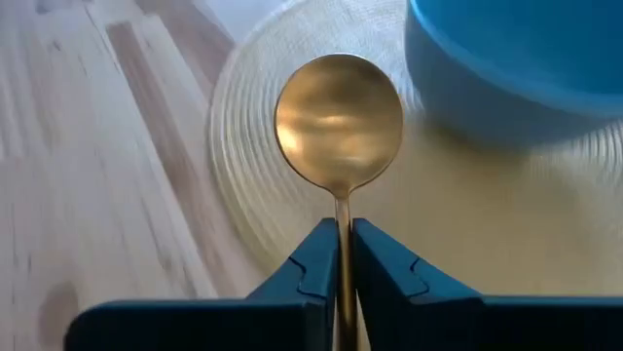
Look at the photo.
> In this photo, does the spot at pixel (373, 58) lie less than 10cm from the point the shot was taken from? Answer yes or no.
no
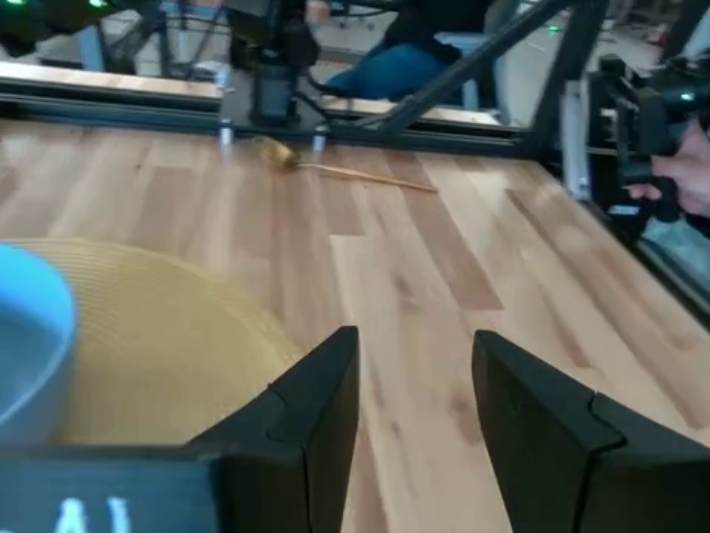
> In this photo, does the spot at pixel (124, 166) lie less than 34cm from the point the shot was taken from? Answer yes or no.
no
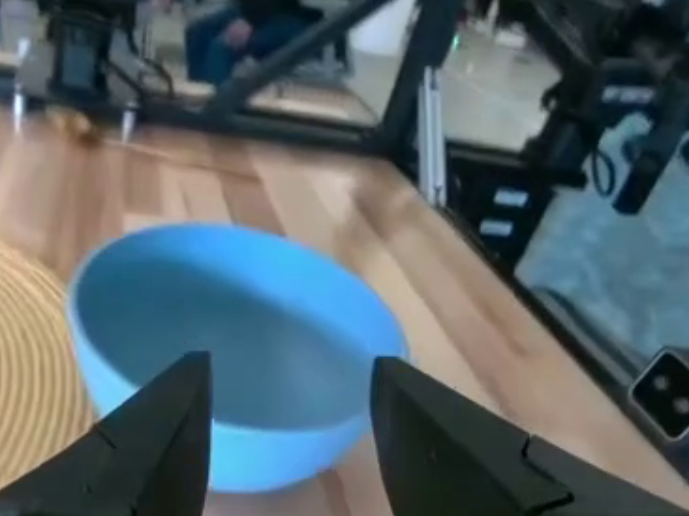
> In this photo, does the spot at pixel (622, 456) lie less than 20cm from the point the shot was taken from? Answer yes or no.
no
